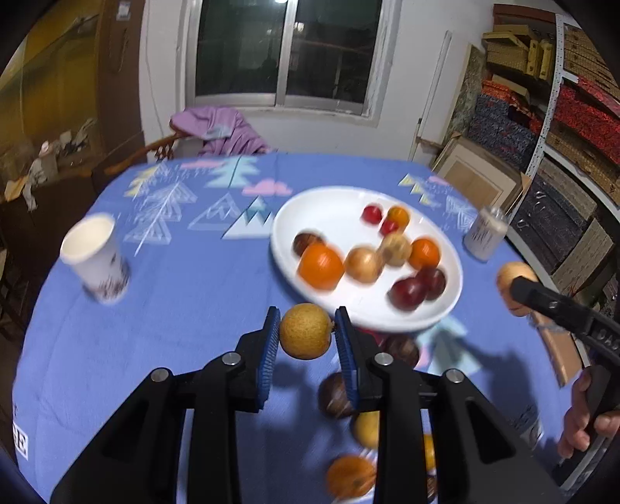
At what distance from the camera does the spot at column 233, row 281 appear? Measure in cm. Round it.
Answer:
26
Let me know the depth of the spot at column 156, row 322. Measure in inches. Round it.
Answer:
8
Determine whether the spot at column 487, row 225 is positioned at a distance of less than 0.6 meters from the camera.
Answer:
yes
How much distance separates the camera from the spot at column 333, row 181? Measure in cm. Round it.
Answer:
46
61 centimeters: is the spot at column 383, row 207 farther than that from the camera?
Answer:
no
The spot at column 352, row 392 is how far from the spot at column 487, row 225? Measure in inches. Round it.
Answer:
15
